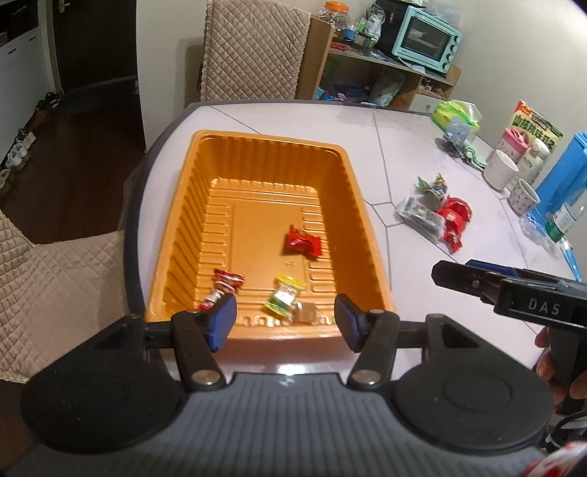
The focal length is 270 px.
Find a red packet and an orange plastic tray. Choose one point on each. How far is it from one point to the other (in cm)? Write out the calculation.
Red packet: at (302, 245), depth ≈ 32.4 cm
Orange plastic tray: at (268, 140), depth ≈ 36.2 cm
Difference across the image ≈ 14.8 cm
Depth difference = 36.2 - 32.4 = 3.8 cm
Distance = √(difference across the image² + depth difference²) = √(14.8² + 3.8²) = 15.3 cm
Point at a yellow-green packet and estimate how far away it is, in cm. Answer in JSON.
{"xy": [284, 297], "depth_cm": 28.0}
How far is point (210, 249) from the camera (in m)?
0.314
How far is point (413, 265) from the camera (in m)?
0.363
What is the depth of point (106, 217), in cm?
116.6
